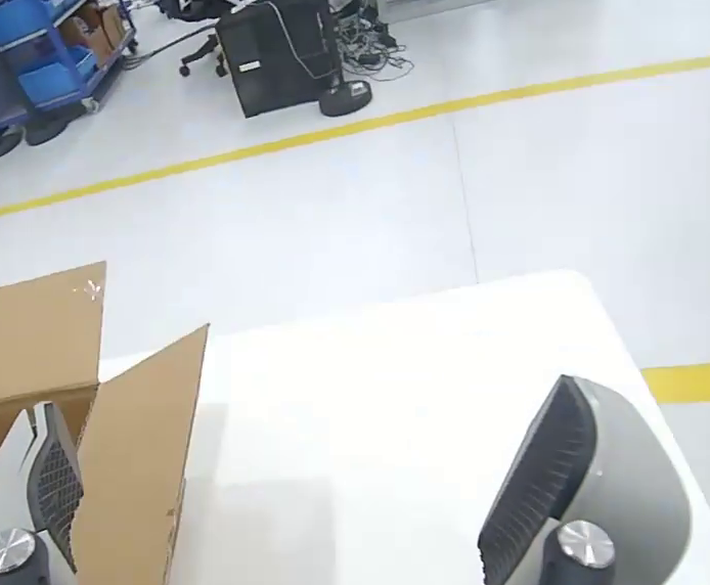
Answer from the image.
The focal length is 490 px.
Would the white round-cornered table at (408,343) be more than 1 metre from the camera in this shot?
no
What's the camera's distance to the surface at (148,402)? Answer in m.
0.31
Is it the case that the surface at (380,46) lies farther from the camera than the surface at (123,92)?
no
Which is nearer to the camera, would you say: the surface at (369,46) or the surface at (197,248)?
surface at (197,248)
